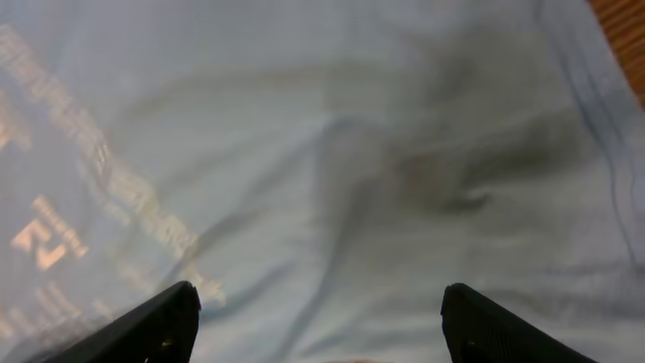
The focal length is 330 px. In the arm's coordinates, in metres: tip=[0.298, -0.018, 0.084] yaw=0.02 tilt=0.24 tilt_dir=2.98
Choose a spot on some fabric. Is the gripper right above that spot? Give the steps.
Fabric: pixel (324, 156)
Where the gripper would land: (360, 181)
Error right in the picture ≈ -0.021 m
Error up in the picture ≈ 0.012 m
Picture right, in the arm's axes = (cos(yaw), sin(yaw)) = (cos(0.02), sin(0.02)) = (1.000, 0.020)
Picture up, in the arm's axes = (-sin(yaw), cos(yaw)) = (-0.020, 1.000)
Move = error right · picture right + error up · picture up = -0.021 · (1.000, 0.020) + 0.012 · (-0.020, 1.000) = (-0.021, 0.012) m
New position = tip + move = (0.298, -0.018) + (-0.021, 0.012) = (0.277, -0.006) m
Distance to move = √((-0.021)² + 0.012²) = 0.024 m
Lined up (within 0.02 m)? 0.024 ≥ 0.02, so no
